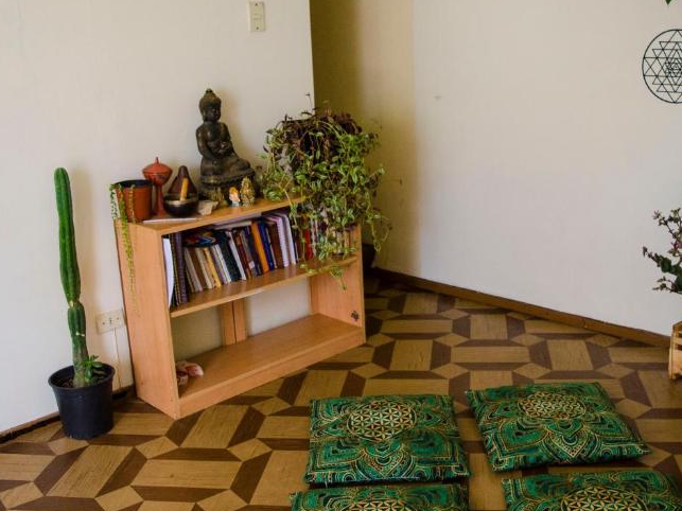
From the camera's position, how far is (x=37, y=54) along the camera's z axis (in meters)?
2.82

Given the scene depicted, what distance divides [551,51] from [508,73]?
257 millimetres

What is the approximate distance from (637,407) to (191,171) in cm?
202

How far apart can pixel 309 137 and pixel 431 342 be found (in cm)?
112

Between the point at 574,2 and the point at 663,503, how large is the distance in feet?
7.21

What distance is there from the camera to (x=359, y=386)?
324 centimetres

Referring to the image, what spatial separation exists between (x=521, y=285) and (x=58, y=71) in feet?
7.73

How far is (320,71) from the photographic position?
4.77 metres

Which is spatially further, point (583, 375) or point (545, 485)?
point (583, 375)

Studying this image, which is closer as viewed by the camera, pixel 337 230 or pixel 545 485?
pixel 545 485

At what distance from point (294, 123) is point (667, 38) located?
1585 millimetres

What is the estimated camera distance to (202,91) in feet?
10.8

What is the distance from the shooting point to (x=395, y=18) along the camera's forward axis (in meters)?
4.25

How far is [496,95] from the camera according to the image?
3835mm

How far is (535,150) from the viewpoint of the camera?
3.74 meters

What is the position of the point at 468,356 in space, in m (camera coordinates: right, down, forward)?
(0.57, 0.45, 3.49)

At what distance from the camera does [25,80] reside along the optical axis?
2810mm

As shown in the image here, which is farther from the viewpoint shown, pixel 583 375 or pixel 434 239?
pixel 434 239

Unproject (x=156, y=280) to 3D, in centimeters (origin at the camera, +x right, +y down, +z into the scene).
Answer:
(-68, 9, 294)

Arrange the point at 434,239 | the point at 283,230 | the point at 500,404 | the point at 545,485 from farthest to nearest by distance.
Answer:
the point at 434,239, the point at 283,230, the point at 500,404, the point at 545,485

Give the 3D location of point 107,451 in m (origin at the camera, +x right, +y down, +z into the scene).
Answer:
(-0.82, 0.69, 2.84)

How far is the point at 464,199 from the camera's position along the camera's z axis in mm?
4133

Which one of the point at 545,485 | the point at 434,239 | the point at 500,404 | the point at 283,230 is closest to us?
the point at 545,485
